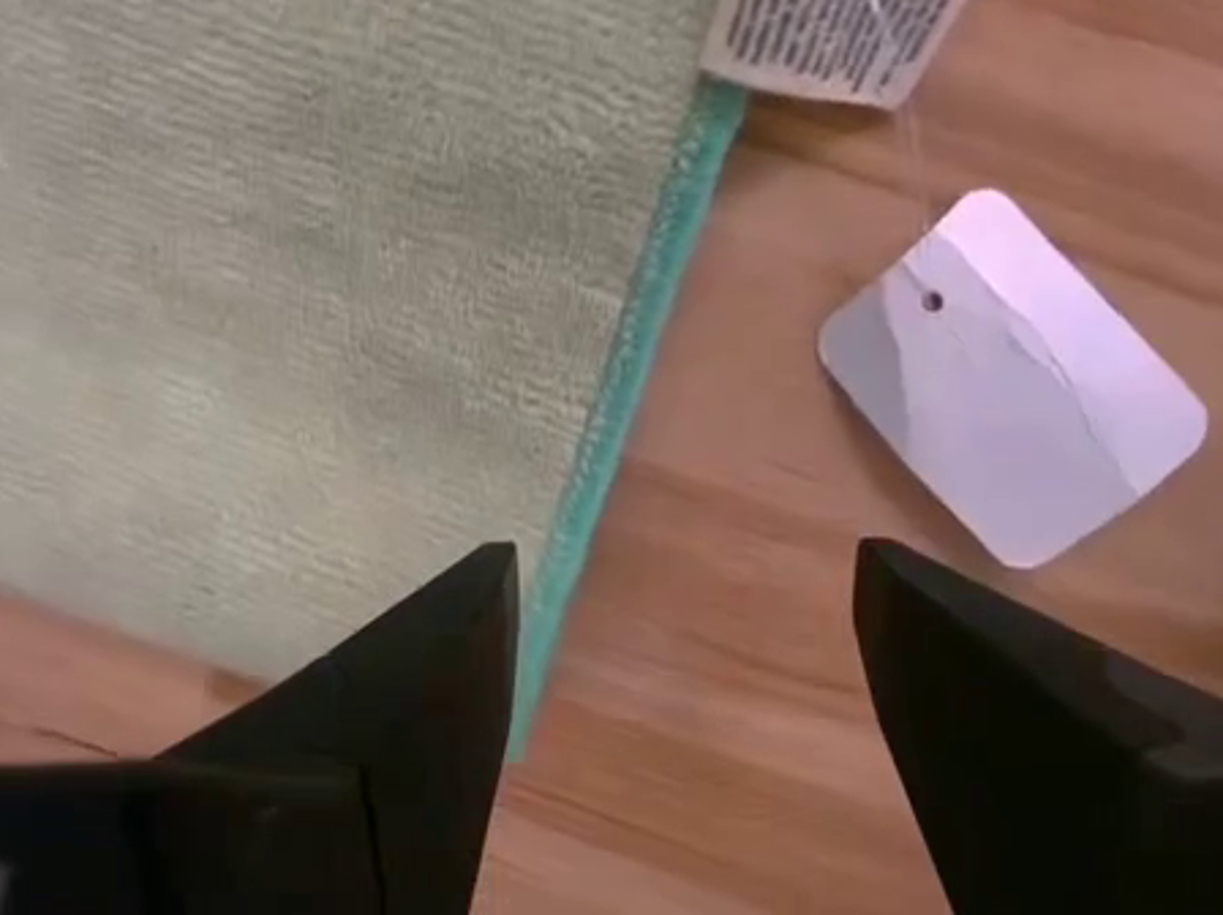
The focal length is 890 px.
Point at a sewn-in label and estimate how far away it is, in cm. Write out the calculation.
Location: (843, 4)
Opposite edges: (712, 23), (951, 23)
Size in pixels = 951 - 712 = 239 px
Physical size ≈ 3.1 cm
Distance = focal length · physical size / size in pixels = 890 · 3.1 / 239 = 11.5 cm
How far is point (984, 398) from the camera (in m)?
0.13
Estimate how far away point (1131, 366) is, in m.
0.12
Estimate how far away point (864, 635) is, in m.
0.10
